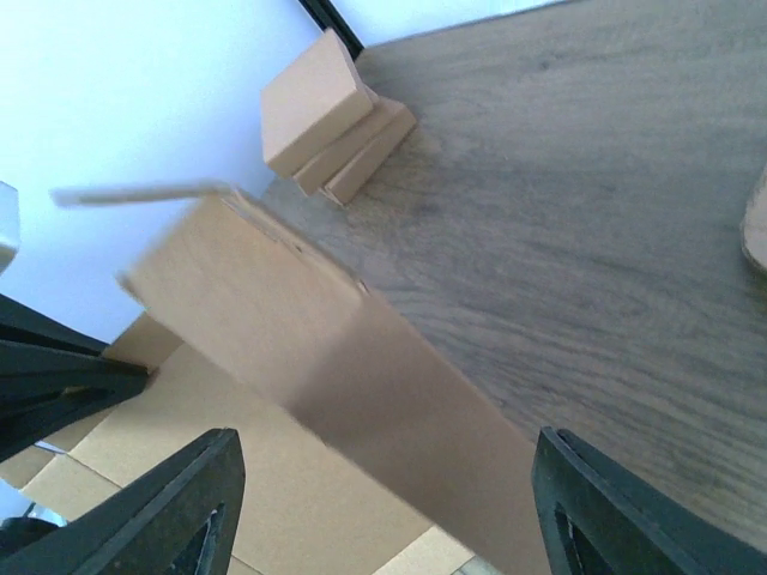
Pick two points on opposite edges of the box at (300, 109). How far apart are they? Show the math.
Actual size ~ 13.6 cm
Edge pixels: (262, 141), (354, 66)
Size in pixels = sqrt((354 - 262)**2 + (141 - 66)**2) = 119 px
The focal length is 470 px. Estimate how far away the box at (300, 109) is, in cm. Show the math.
Depth = focal length * actual size / size in pixels = 470 * 13.6 / 119 = 53.7 cm
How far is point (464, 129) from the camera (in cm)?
50.1
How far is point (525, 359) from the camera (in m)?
0.327
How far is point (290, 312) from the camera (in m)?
0.124
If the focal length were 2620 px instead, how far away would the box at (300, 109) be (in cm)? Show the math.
Depth = focal length * actual size / size in pixels = 2620 * 13.6 / 119 = 299.4 cm
